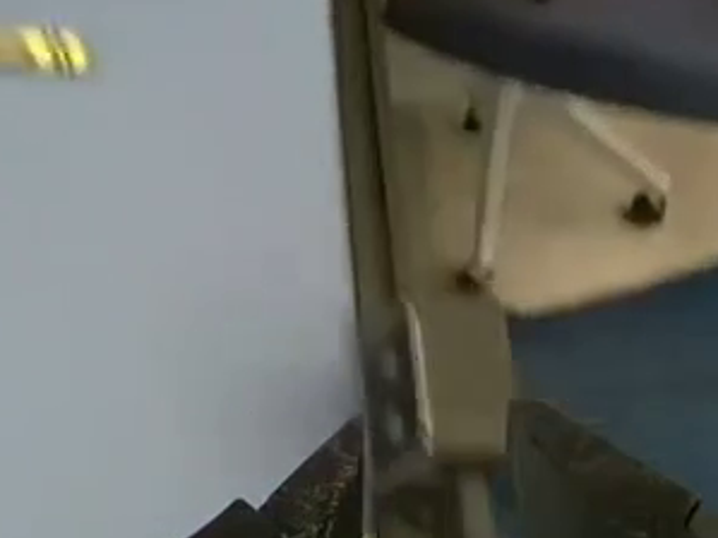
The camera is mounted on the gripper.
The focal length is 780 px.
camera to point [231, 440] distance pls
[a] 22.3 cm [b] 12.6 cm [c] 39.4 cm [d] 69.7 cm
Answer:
a
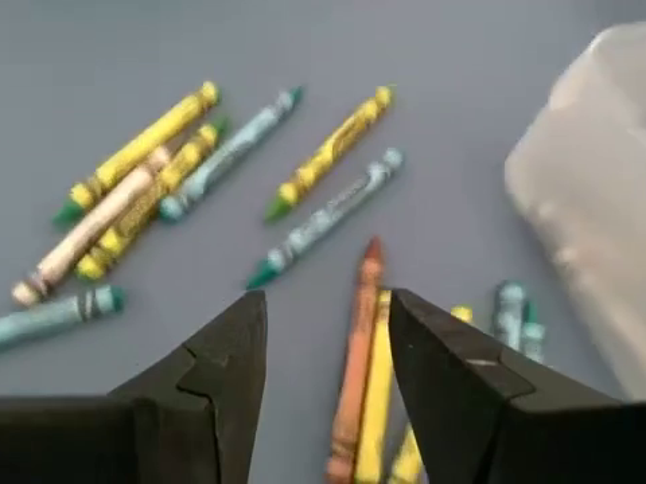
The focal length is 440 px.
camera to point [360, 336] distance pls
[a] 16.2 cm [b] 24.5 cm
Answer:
a
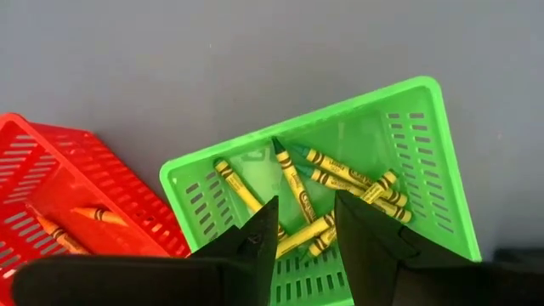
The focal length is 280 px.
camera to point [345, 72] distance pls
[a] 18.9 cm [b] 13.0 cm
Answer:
a
